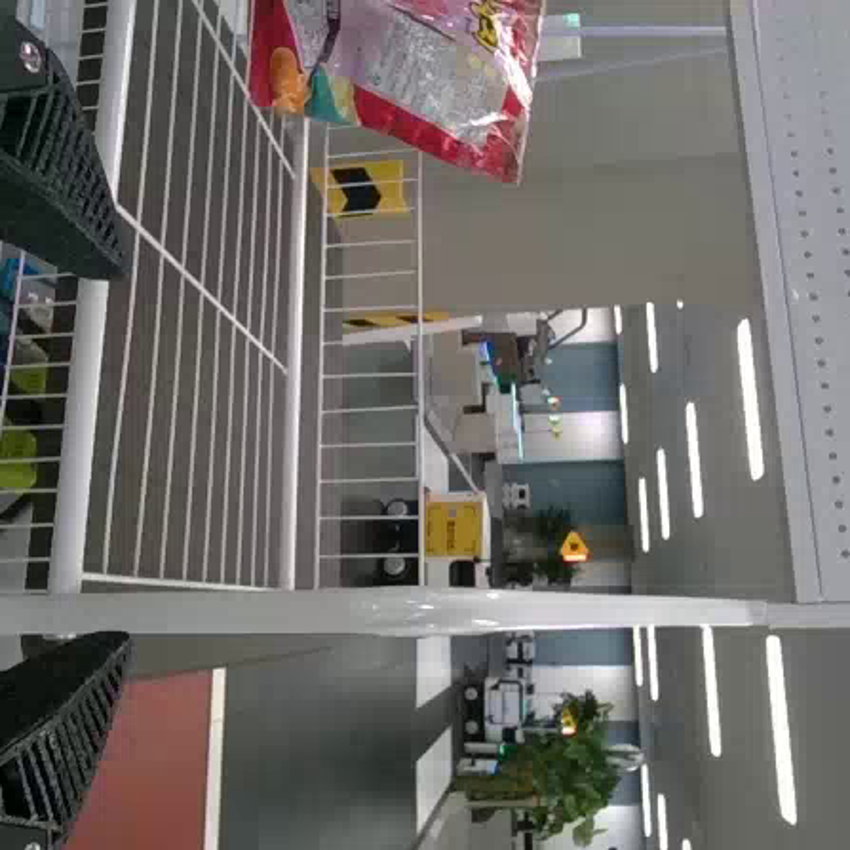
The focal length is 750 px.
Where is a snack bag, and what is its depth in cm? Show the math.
Pixel: (434, 75)
Opposite edges: (250, 72), (531, 91)
Apparent span = √((531 - 250)² + (91 - 72)²) = 282 px
Actual span ≈ 20.7 cm
Depth = focal length × actual span / apparent span = 750 × 20.7 / 282 = 55.1 cm
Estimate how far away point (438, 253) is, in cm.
205.6
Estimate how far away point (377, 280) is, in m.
2.212
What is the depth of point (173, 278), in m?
0.399
